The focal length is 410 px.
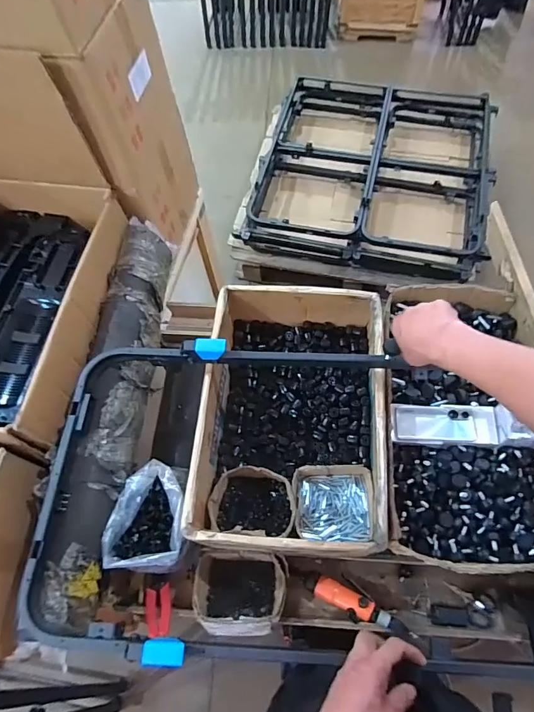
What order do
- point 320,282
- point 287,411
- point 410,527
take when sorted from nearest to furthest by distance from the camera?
point 410,527 < point 287,411 < point 320,282

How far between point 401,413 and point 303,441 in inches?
8.46

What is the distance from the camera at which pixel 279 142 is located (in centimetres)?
215.7

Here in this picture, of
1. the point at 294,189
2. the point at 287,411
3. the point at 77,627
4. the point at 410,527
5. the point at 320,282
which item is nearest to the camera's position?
the point at 77,627

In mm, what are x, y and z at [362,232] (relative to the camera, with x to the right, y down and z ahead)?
(415, -518, 1771)

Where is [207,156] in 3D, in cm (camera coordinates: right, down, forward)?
(-33.4, -114.7, 252.7)

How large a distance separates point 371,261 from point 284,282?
1.345 feet

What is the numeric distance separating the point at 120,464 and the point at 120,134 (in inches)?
25.81

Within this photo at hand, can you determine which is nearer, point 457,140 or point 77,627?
point 77,627

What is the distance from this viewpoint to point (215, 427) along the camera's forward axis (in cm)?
84.1

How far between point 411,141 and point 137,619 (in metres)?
2.459

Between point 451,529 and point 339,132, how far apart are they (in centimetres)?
217.4

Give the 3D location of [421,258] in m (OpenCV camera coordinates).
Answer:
(0.657, -0.404, 1.721)

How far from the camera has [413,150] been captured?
2.253 meters

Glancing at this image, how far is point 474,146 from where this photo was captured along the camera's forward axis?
7.123ft

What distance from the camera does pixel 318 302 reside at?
3.131 ft

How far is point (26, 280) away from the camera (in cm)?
94.2

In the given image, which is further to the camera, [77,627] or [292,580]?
[292,580]

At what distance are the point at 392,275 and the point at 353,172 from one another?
639 millimetres

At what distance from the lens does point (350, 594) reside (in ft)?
2.399

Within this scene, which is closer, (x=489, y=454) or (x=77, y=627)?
(x=77, y=627)

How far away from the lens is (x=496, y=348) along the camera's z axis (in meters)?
0.439

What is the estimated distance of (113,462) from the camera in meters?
0.740
